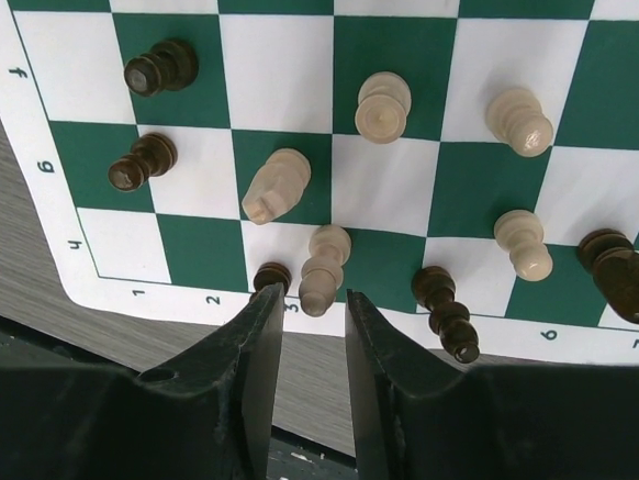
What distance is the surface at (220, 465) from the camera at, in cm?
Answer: 6.2 centimeters
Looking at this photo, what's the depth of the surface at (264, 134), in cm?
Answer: 15.5 centimeters
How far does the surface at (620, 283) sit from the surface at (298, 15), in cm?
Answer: 13.1 centimeters
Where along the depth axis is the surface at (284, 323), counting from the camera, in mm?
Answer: 199 millimeters
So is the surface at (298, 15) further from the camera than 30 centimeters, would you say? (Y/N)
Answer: N
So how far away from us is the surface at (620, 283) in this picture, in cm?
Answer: 13.3 centimeters
